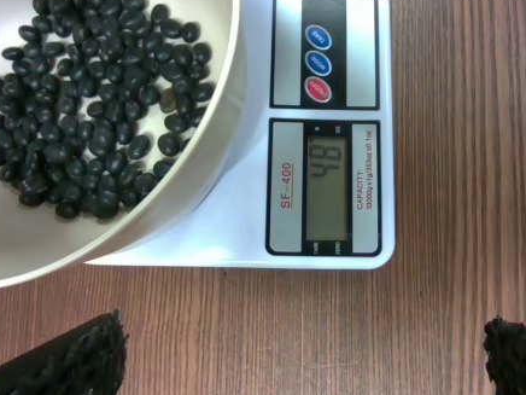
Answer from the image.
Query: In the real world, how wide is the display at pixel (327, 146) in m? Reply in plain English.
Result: I'd say 0.020 meters.
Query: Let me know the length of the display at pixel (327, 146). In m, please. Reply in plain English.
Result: Probably 0.052 meters.
